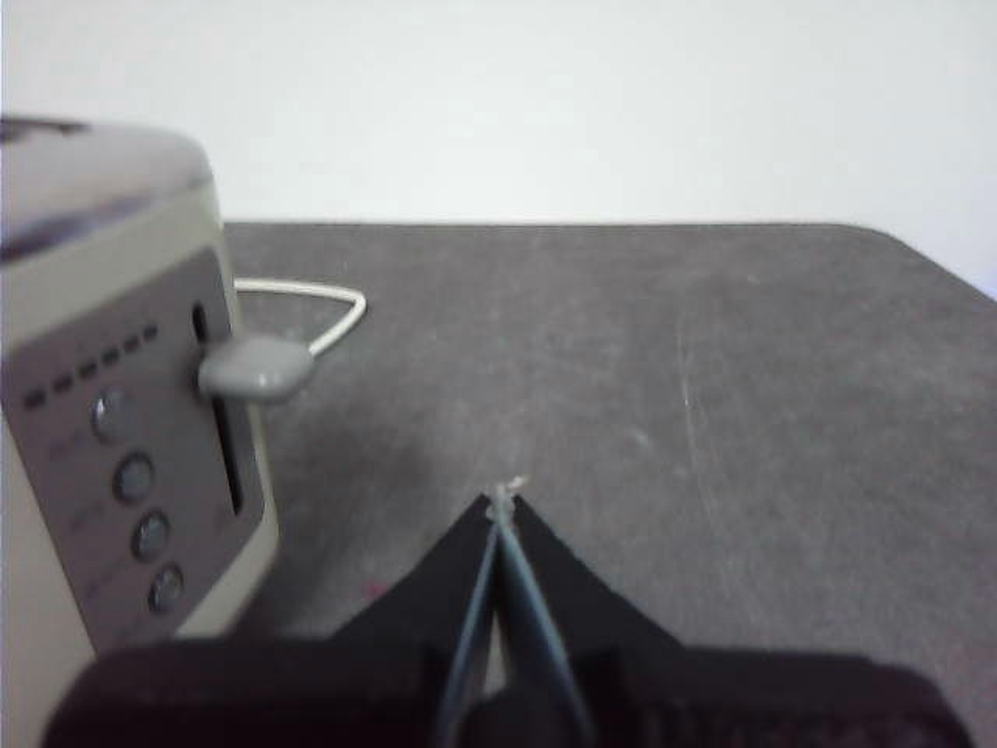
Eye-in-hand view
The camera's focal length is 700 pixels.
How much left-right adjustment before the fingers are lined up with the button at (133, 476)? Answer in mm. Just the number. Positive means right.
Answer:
-101
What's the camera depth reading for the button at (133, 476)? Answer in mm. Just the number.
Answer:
189
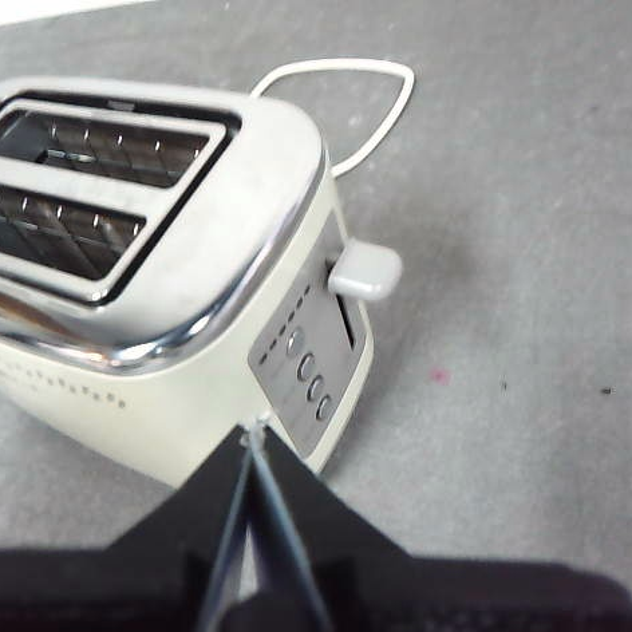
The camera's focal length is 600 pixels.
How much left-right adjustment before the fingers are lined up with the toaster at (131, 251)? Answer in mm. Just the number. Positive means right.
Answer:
-51
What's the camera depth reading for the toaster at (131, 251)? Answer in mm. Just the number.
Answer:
237
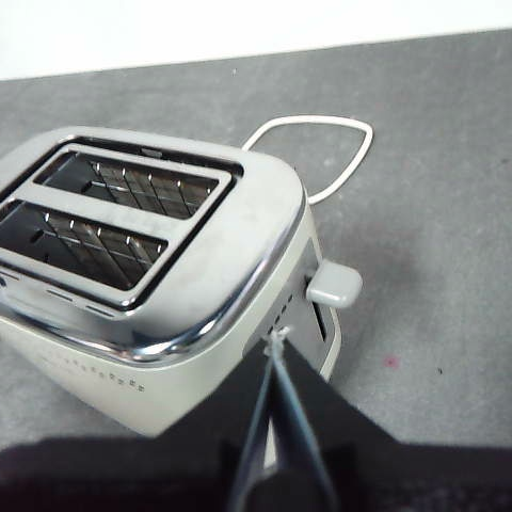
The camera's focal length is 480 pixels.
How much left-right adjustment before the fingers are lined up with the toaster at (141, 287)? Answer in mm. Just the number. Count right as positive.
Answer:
-69
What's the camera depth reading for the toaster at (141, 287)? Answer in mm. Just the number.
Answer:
239
